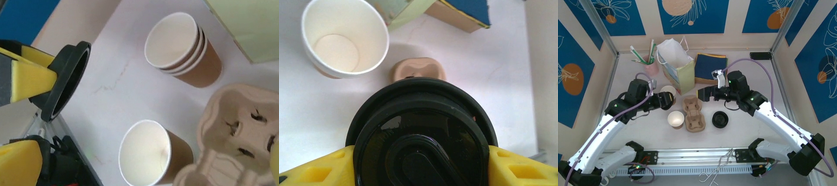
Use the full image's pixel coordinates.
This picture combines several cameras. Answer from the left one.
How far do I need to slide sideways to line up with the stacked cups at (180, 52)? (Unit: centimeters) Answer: Something like 3.5 cm right.
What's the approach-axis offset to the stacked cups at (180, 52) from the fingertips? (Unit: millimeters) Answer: Looks like 230 mm.
